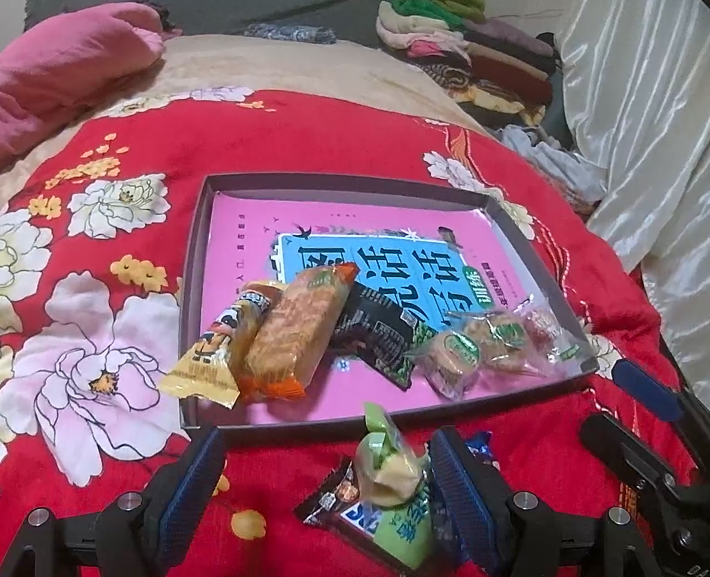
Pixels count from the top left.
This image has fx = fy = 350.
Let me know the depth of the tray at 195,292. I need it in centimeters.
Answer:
around 21.3 centimeters
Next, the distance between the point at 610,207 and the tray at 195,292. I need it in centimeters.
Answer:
around 157.6 centimeters
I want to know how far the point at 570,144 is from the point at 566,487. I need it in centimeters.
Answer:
around 184.5 centimeters
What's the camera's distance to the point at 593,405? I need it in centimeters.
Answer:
around 23.1 centimeters
